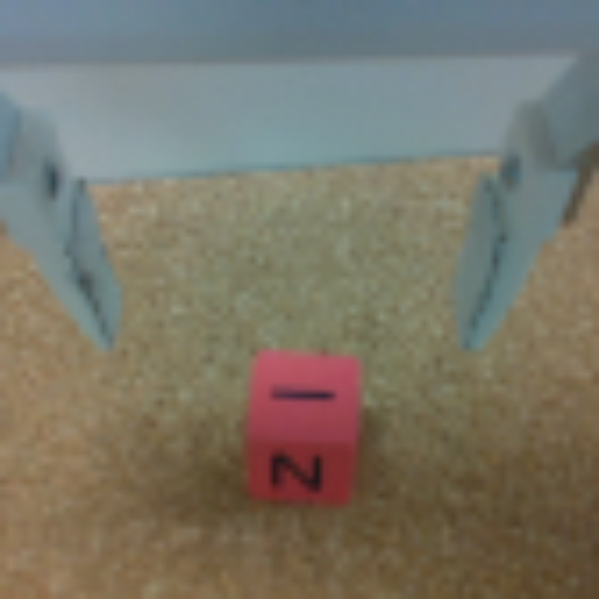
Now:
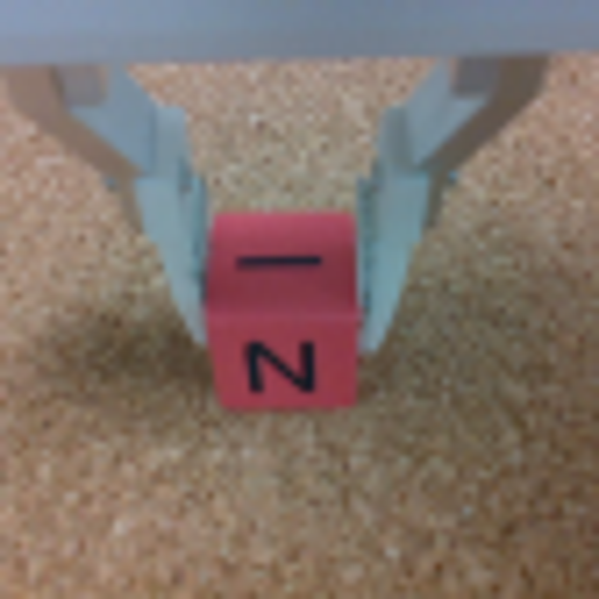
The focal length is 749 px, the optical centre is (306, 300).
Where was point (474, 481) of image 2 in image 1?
[416, 567]
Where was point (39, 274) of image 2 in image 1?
[100, 383]
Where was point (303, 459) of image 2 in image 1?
[293, 544]
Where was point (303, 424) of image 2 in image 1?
[294, 516]
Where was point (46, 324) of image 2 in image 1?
[106, 425]
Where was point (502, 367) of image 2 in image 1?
[445, 478]
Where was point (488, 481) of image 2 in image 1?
[427, 567]
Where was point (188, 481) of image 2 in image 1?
[209, 556]
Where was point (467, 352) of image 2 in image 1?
[420, 465]
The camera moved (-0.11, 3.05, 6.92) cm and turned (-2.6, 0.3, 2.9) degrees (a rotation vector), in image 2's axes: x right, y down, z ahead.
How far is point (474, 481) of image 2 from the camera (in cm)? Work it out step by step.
In image 1: (416, 567)
Lens distortion: small
With the camera's turn undone = (416, 567) rotated by (2.6, -0.3, -2.9) degrees = (423, 523)
Parallax in x = 423 − 474 = -51 px
Pixels from centre = 423 − 306 = 117 px
Depth = (focal length × move right − pixels from centre × move ahead) ÷ parallax = (749 × (-0.11) − 117 × 6.92) ÷ (-51) = (-82.39 − 809.64) ÷ (-51) = -892.03 ÷ (-51) = 17.5 cm
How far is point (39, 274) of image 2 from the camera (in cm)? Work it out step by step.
In image 1: (100, 383)
Lens distortion: small
With the camera's turn undone = (100, 383) rotated by (2.6, -0.3, -2.9) degrees = (100, 359)
Parallax in y = 359 − 274 = 85 px
Pixels from centre = 359 − 300 = 59 px
Depth = (focal length × move down − pixels from centre × move ahead) ÷ parallax = (749 × 3.05 − 59 × 6.92) ÷ 85 = (2284.45 − 408.28) ÷ 85 = 1876.17 ÷ 85 = 22.1 cm
